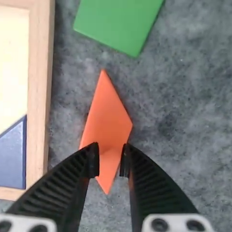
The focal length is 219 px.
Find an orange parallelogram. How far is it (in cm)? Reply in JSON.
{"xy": [106, 116], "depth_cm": 12.6}
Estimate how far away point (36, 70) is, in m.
0.115
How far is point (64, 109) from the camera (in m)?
0.131
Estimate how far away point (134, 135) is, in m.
0.136
